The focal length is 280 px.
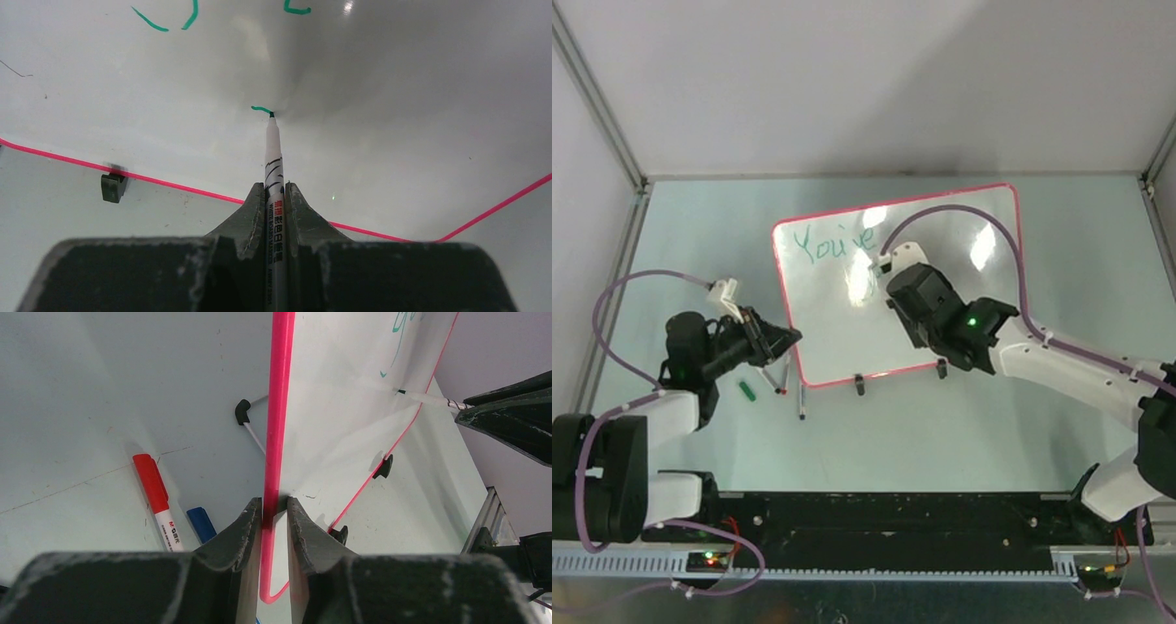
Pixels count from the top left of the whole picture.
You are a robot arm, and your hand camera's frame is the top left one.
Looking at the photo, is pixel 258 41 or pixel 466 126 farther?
pixel 466 126

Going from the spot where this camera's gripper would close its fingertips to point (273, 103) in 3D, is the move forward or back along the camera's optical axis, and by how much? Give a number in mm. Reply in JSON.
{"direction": "forward", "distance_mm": 26}

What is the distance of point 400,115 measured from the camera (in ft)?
0.58

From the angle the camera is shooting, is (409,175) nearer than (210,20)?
No

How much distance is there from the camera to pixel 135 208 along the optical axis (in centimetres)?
26.0

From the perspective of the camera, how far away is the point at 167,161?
0.22m

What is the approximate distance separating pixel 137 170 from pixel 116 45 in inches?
4.30

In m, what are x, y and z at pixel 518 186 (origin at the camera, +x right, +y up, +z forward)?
(0.187, -0.023, 0.216)

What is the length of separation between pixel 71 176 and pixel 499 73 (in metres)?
0.33

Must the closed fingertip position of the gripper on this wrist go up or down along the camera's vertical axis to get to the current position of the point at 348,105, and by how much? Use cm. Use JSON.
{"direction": "up", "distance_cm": 5.0}

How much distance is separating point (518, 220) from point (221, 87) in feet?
1.27

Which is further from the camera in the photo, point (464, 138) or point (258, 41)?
point (464, 138)

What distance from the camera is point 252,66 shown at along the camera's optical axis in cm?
15.9

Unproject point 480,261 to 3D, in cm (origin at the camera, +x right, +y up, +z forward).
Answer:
(2.4, -1.3, 3.3)

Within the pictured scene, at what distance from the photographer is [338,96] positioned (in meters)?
0.17

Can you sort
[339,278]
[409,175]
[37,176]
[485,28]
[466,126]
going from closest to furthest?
[339,278], [485,28], [466,126], [409,175], [37,176]

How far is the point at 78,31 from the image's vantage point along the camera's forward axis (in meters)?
0.15

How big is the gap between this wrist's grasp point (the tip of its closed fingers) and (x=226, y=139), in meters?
0.07

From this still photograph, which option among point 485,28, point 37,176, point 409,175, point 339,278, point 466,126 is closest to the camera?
point 339,278

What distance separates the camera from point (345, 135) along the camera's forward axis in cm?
19.2

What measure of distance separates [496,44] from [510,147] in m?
0.08

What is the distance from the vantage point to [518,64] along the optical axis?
150 millimetres

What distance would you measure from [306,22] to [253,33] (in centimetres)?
2.8

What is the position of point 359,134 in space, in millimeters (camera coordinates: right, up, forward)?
(55, 15, 190)

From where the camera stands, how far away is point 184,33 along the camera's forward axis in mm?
148

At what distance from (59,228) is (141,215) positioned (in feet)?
0.23

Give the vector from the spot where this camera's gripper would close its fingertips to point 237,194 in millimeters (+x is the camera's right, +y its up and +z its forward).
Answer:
(-36, -15, 98)
